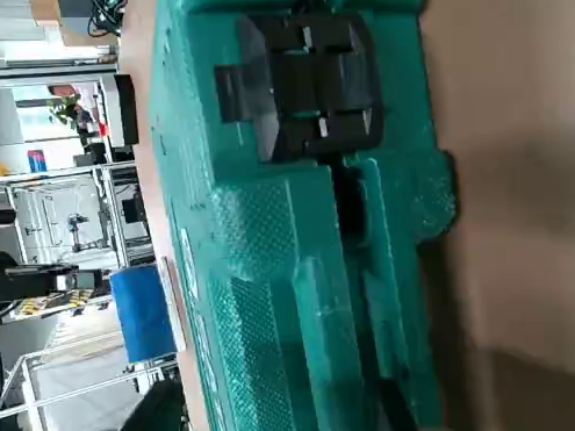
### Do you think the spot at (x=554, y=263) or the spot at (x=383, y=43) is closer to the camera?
The spot at (x=554, y=263)

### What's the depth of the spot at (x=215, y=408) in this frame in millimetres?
Roughly 247 millimetres

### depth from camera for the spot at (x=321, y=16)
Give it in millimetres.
Roughly 144 millimetres

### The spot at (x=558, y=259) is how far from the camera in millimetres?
Roughly 130 millimetres

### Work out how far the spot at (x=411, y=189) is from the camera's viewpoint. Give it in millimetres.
Roughly 153 millimetres

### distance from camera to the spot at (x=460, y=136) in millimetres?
Roughly 158 millimetres

